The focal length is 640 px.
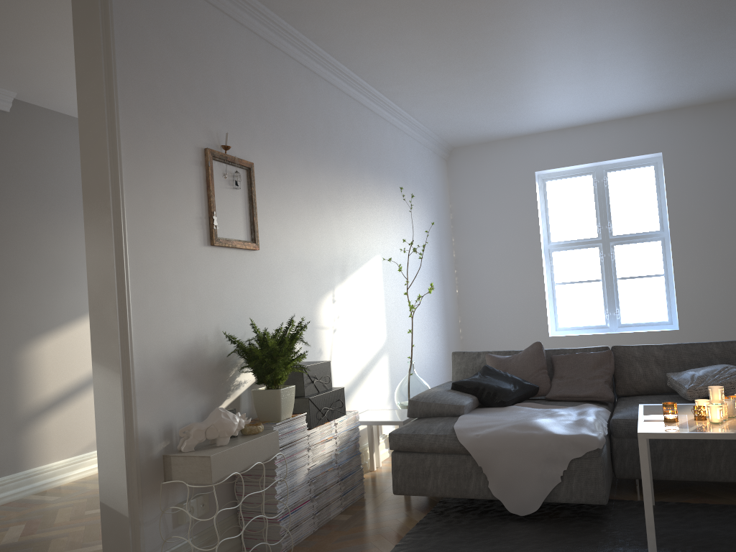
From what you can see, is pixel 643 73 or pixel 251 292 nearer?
pixel 251 292

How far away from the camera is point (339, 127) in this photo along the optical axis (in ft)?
14.7

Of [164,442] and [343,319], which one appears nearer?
[164,442]

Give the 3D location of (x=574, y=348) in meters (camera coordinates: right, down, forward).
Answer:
(1.38, 0.42, 4.27)

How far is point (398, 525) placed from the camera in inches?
125

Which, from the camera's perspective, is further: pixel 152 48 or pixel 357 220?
pixel 357 220

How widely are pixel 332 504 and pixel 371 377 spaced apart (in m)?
1.37

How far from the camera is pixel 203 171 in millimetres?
3023

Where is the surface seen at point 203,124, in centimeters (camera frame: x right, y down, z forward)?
(-79, -77, 306)

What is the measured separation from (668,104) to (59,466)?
236 inches

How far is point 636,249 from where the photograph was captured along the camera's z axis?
21.2 ft

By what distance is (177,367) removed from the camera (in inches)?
108

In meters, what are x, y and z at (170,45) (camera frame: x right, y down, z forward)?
(-0.89, -1.09, 2.89)

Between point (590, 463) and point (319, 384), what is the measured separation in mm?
1427

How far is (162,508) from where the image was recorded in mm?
2587

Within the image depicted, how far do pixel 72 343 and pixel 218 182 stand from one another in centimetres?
246

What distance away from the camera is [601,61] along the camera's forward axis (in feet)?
15.4

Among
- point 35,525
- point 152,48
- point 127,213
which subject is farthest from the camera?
point 35,525

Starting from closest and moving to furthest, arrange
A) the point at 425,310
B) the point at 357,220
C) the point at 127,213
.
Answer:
the point at 127,213
the point at 357,220
the point at 425,310

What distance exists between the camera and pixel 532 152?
662 cm

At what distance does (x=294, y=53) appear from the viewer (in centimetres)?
391

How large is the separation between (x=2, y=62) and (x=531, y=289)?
498cm

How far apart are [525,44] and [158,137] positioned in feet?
8.76
